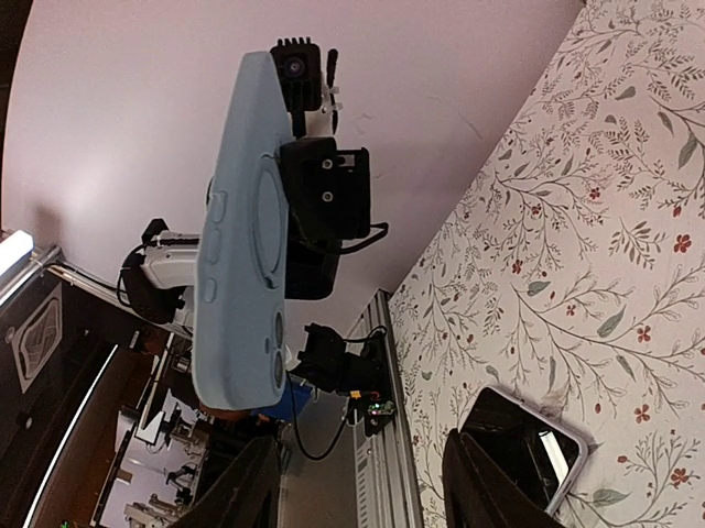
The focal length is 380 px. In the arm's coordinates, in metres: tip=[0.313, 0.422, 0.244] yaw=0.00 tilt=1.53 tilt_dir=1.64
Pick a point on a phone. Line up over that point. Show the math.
Phone: pixel (534, 450)
Going straight down, the gripper lands at: (666, 496)
Error right in the picture ≈ -0.079 m
Error up in the picture ≈ 0.096 m
Picture right, in the arm's axes = (cos(yaw), sin(yaw)) = (cos(0.00), sin(0.00)) = (1.000, 0.000)
Picture up, in the arm's axes = (-sin(yaw), cos(yaw)) = (0.000, 1.000)
Move = error right · picture right + error up · picture up = -0.079 · (1.000, 0.000) + 0.096 · (0.000, 1.000) = (-0.079, 0.096) m
New position = tip + move = (0.313, 0.422) + (-0.079, 0.096) = (0.234, 0.518) m
Distance to move = √((-0.079)² + 0.096²) = 0.124 m
Lined up to begin with (within 0.02 m)? 0.124 ≥ 0.02, so no
